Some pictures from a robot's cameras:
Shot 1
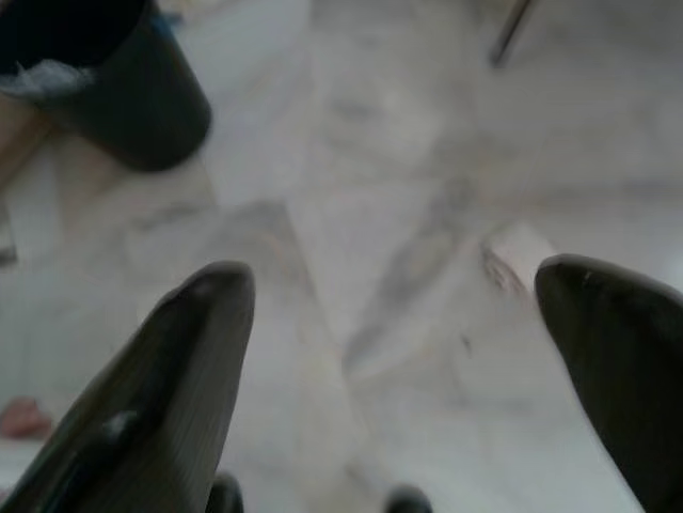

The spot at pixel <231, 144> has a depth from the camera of 0.880m.
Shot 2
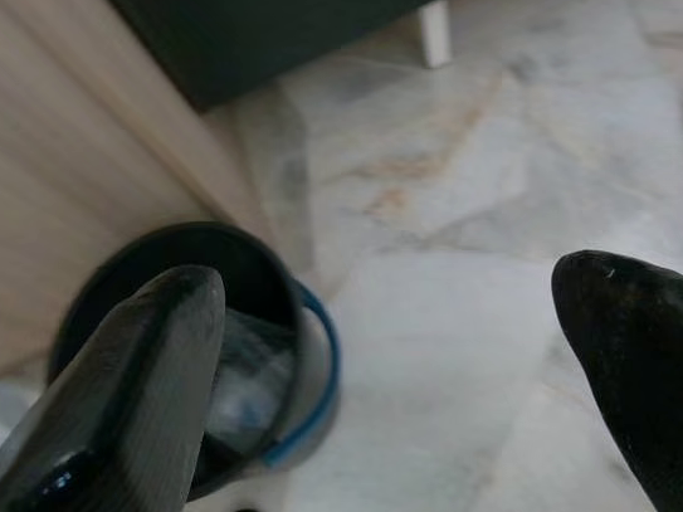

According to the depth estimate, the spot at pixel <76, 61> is 0.425m from the camera.
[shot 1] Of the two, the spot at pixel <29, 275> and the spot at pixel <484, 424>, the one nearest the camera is the spot at pixel <484, 424>.
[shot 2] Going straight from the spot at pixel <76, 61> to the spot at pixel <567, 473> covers 0.693m.
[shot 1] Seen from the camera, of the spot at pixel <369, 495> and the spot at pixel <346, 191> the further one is the spot at pixel <346, 191>.
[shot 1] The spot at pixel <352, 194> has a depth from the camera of 0.803m.
